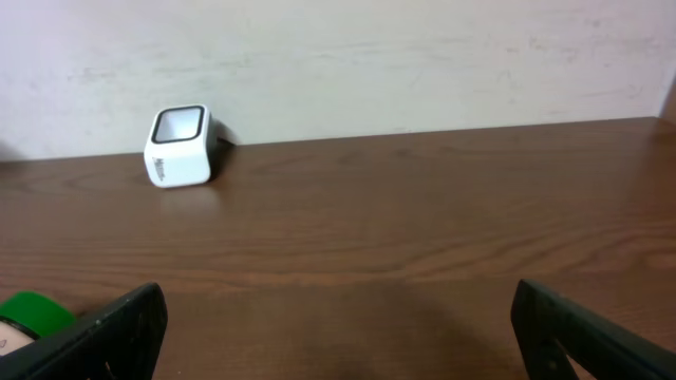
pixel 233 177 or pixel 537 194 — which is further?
pixel 233 177

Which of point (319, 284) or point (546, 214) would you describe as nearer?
point (319, 284)

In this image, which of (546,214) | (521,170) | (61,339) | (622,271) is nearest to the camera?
(61,339)

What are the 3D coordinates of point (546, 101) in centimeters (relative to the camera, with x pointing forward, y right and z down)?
(56.5, 35.2, -14.4)

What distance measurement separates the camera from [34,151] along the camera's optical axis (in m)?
0.63

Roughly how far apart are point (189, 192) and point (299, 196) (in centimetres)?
16.3

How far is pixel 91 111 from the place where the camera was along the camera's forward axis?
1.922 ft

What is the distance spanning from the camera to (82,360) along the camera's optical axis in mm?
63

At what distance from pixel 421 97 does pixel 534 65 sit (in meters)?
0.18

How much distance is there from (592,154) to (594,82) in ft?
0.49

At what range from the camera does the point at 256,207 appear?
43.9cm

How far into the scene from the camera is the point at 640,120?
56.3cm

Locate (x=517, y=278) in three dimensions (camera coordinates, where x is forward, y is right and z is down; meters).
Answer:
(0.305, 0.163, 0.080)

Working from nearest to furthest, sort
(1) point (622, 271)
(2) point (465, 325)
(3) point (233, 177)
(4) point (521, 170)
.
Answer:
(2) point (465, 325)
(1) point (622, 271)
(4) point (521, 170)
(3) point (233, 177)

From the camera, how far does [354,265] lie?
0.34 metres

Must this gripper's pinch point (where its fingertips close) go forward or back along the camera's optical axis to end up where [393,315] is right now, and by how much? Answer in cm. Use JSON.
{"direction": "forward", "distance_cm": 18.8}

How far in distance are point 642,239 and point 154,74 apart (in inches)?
26.59

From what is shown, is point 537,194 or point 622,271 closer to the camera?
point 622,271

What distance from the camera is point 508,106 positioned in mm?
569

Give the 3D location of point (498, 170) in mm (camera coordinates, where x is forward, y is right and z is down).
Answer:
(466, 223, -25)

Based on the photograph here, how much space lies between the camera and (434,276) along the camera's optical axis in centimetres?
31.6

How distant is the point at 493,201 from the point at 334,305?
0.24m

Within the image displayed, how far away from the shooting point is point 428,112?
1.891ft

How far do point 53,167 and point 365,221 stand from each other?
58.3cm

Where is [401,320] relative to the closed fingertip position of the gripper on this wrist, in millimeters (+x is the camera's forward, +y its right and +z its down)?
(184, 55, 73)

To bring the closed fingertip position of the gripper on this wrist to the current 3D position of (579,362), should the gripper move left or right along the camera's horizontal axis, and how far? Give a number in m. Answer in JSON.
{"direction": "right", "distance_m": 0.052}

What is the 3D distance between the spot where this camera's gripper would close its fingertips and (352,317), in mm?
203
